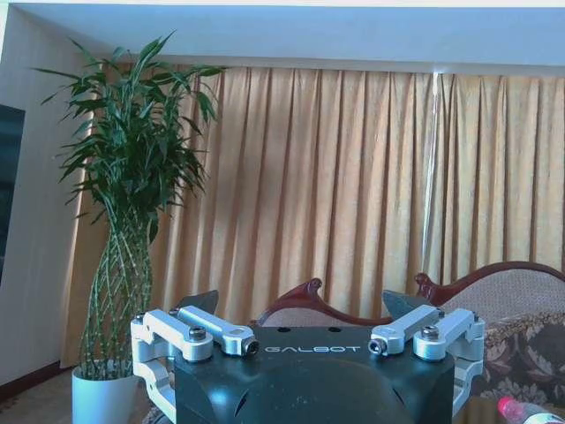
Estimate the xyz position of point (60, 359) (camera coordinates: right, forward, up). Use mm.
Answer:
(-1630, 2513, -1038)

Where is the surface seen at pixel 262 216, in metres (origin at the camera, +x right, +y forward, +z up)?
(-0.153, 2.496, -0.001)

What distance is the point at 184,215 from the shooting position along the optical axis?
100.22 inches

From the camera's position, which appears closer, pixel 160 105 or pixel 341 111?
pixel 160 105

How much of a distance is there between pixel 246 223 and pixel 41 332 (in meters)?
1.57

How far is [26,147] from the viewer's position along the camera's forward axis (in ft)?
6.93

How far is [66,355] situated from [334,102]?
268.1cm

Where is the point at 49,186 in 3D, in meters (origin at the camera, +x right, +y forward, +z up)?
(-1.564, 2.304, 0.199)

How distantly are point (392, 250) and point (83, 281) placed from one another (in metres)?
2.23

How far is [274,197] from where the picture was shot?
2.50 meters

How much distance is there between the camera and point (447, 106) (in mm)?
2434

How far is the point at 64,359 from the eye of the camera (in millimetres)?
2514

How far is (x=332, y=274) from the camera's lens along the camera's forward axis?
2401 millimetres

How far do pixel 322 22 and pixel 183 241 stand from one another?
1.69 metres

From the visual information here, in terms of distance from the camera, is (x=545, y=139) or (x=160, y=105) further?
(x=545, y=139)

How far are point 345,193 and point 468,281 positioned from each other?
96.0 centimetres

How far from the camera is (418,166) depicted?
2399 mm

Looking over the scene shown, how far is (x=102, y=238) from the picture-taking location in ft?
8.39

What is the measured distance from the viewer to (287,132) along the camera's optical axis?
2528mm

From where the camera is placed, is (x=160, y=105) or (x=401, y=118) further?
(x=401, y=118)

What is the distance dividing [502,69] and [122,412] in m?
3.11
